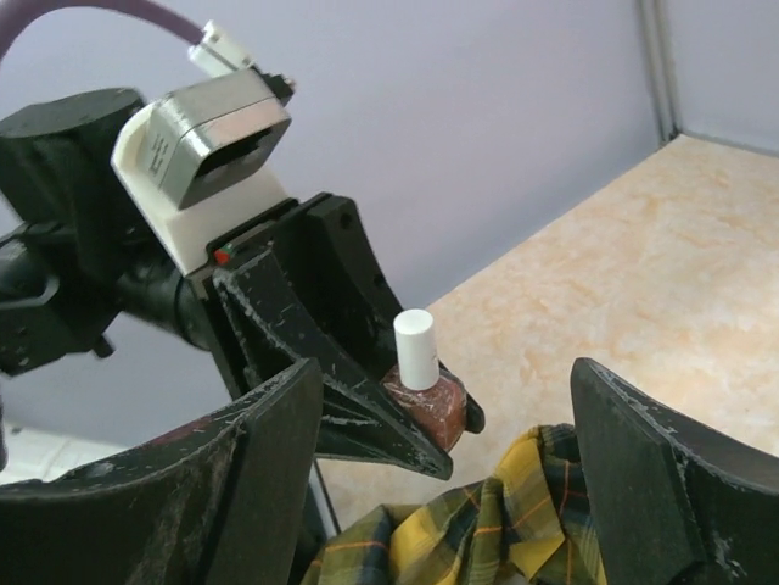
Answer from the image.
The depth of the plaid sleeve is 394 millimetres.
The depth of the white cap is 205 millimetres.
The depth of the polish bottle is 220 millimetres.
To grasp the white cap, the gripper must open about 15 millimetres.
The estimated distance from the plaid sleeve near [505, 527] to the white cap near [413, 323] is 255 millimetres.
